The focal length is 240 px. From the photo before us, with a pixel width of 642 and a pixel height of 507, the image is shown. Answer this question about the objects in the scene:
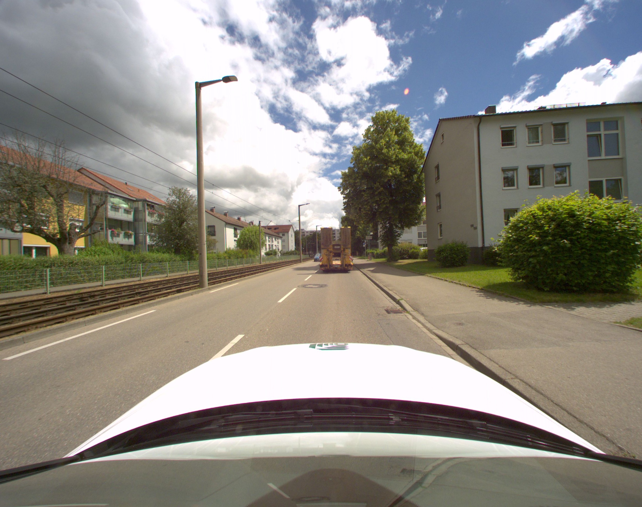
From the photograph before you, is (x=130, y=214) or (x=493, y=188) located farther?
(x=130, y=214)

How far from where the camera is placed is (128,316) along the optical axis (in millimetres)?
5963

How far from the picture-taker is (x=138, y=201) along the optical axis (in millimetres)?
27680

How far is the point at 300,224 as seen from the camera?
4004 centimetres

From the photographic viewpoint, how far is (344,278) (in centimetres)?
1449

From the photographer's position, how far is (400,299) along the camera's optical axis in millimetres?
7063

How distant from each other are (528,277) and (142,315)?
10400 mm

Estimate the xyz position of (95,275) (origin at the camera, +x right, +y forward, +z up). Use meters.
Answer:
(-14.71, 15.39, -1.48)

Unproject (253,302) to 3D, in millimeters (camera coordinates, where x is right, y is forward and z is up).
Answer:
(-2242, 7501, -1567)

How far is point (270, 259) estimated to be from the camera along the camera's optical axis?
46.5 meters

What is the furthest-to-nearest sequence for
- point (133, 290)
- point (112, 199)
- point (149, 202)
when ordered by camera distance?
point (149, 202) → point (112, 199) → point (133, 290)

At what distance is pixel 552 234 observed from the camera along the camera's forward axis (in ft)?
20.7

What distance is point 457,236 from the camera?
1802cm

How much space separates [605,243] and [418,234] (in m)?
45.0

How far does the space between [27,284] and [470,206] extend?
25.4m

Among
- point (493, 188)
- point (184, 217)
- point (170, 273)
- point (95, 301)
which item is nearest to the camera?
point (95, 301)

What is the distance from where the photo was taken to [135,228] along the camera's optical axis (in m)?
27.7

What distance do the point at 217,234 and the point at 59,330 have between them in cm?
4787

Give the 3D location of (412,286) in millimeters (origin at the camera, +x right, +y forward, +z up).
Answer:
(3375, 9360, -1331)

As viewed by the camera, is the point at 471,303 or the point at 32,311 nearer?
the point at 471,303

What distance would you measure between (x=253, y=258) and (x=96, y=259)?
2199 centimetres

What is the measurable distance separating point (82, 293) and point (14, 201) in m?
7.92

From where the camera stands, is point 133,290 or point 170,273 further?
point 170,273
